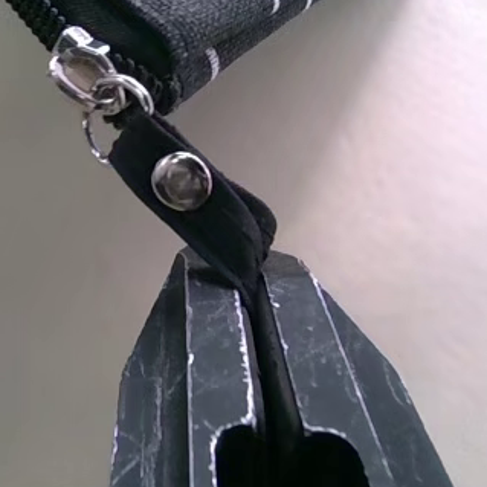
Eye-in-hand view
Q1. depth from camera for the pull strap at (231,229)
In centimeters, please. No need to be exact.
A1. around 8 centimeters

